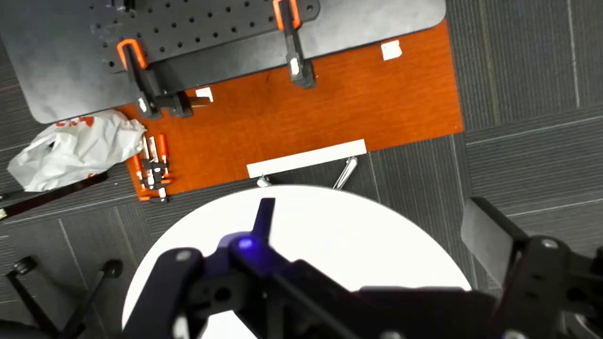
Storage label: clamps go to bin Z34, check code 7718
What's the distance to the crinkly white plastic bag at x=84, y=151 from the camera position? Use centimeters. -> 106.6 cm
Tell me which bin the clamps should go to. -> Bin Z34
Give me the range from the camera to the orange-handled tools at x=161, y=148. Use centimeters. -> 132.0 cm
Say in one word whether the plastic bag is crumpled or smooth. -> Crumpled
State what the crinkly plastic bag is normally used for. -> Carrying items
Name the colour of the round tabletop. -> White
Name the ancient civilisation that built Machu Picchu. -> Machu Picchu was built by the Inca civilisation.
